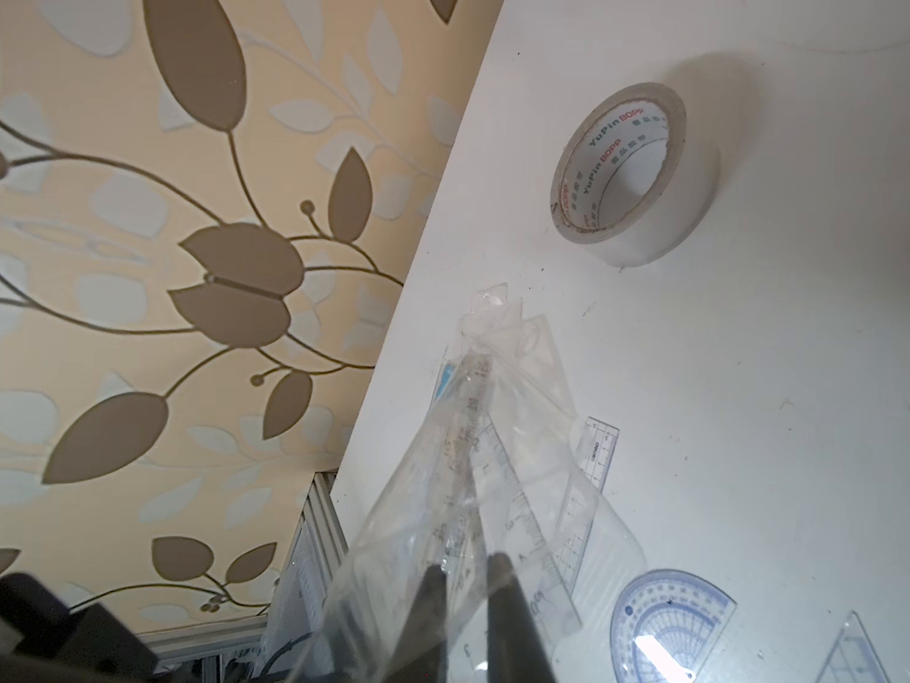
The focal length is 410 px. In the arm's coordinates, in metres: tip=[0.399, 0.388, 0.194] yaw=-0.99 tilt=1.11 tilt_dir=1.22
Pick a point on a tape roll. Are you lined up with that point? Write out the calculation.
Tape roll: pixel (635, 179)
Spot straight below the gripper: (742, 547)
Gap right in the image ≈ -0.023 m
Gap up in the image ≈ 0.231 m
Image right, in the arm's axes = (cos(yaw), sin(yaw)) = (cos(-0.99), sin(-0.99)) = (0.549, -0.836)
Image up, in the arm's axes = (-sin(yaw), cos(yaw)) = (0.836, 0.549)
Move = gap right × image right + gap up × image up = -0.023 × (0.549, -0.836) + 0.231 × (0.836, 0.549) = (0.180, 0.146) m
New position = tip + move = (0.399, 0.388) + (0.180, 0.146) = (0.579, 0.534) m
Distance to move = √(0.180² + 0.146²) = 0.232 m
Lined up (within 0.02 m)? 0.232 ≥ 0.02, so no
